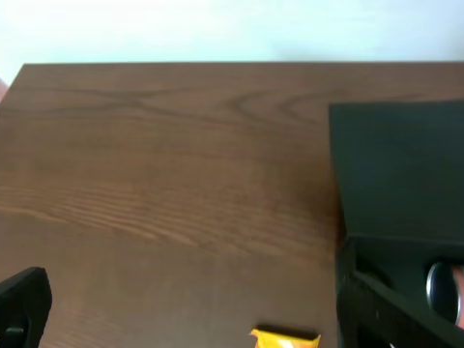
In the photo, the container at 412,164 is found to the right of the gripper.
The axial distance from the jaws to the container at 412,164 is 29.5 cm.
